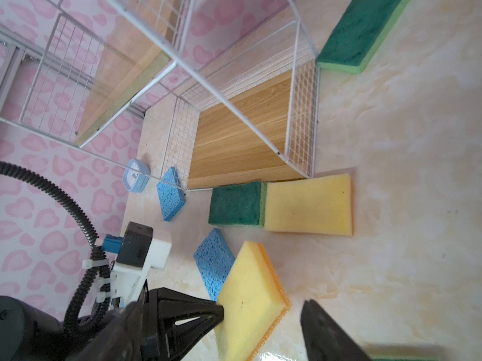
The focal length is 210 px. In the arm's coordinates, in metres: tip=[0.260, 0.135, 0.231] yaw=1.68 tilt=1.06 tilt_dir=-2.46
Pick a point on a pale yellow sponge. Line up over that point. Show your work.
Pale yellow sponge: at (252, 298)
Going straight down, the gripper lands at: (357, 293)
Gap right in the picture ≈ -0.056 m
Gap up in the picture ≈ -0.002 m
Picture right, in the arm's axes = (cos(yaw), sin(yaw)) = (cos(1.68), sin(1.68)) = (-0.109, 0.994)
Picture up, in the arm's axes = (-sin(yaw), cos(yaw)) = (-0.994, -0.109)
Move = gap right · picture right + gap up · picture up = -0.056 · (-0.109, 0.994) + (-0.002) · (-0.994, -0.109) = (0.008, -0.055) m
New position = tip + move = (0.260, 0.135) + (0.008, -0.055) = (0.268, 0.080) m
Distance to move = √(0.008² + (-0.055)²) = 0.056 m
Lined up to begin with (within 0.02 m)? 0.056 ≥ 0.02, so no
